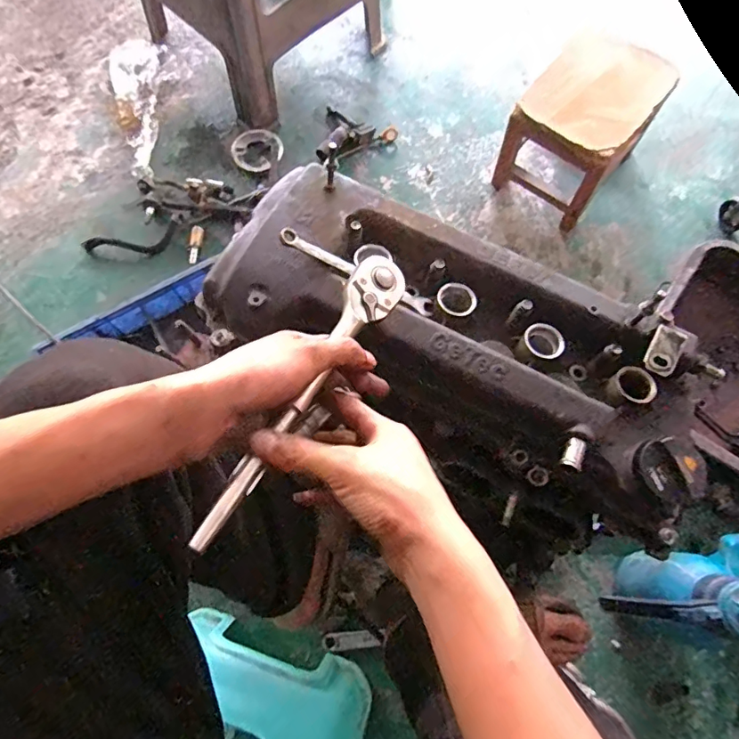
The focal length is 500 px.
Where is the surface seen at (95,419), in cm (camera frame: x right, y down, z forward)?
(-14.4, 2.7, 26.3)

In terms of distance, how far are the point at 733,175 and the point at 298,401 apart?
1435 millimetres

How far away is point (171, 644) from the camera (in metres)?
0.423

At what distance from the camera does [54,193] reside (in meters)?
1.208

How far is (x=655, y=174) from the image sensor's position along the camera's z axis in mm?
1262

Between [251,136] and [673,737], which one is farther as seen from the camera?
[251,136]

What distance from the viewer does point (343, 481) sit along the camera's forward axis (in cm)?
27.3

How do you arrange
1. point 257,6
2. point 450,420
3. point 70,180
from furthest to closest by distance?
point 70,180, point 257,6, point 450,420

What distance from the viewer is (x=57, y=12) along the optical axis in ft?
4.601

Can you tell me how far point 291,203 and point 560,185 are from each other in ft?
3.226

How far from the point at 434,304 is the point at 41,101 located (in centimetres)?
139.1

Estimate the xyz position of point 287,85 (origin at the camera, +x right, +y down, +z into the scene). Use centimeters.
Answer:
(-22.0, -75.9, 133.4)

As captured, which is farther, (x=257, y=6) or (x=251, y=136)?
(x=251, y=136)

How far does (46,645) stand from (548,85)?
1212 millimetres

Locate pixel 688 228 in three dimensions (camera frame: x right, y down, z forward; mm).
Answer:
(771, -341, 1204)

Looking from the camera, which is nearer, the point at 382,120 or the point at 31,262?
the point at 31,262

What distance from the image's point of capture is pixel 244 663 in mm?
777

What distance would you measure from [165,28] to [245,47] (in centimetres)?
47.9

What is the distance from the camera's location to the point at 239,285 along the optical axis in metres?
0.460

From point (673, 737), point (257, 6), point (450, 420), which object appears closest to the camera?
point (450, 420)

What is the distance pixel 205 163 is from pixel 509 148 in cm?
72.9

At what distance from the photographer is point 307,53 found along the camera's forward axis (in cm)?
136.1

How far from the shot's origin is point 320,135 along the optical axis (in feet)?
4.170
